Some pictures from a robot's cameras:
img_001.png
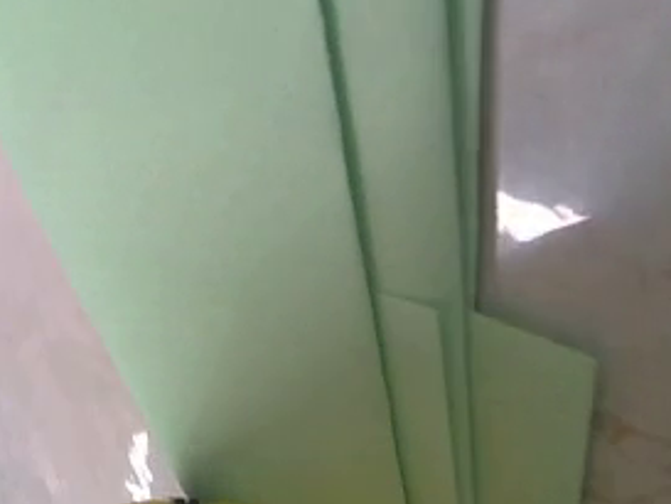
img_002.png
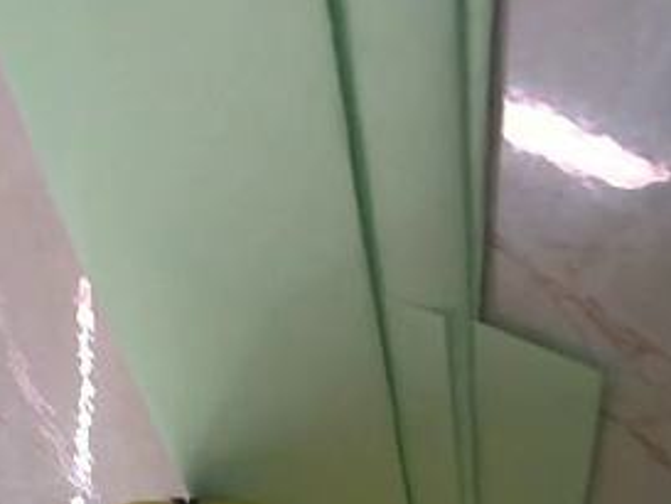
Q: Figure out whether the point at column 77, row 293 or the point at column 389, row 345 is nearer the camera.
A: the point at column 389, row 345
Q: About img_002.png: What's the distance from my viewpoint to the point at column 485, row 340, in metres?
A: 0.065 m
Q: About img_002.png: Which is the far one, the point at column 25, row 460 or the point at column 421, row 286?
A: the point at column 25, row 460
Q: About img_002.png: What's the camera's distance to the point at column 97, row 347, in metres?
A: 0.099 m
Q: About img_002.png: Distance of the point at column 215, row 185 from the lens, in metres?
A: 0.076 m
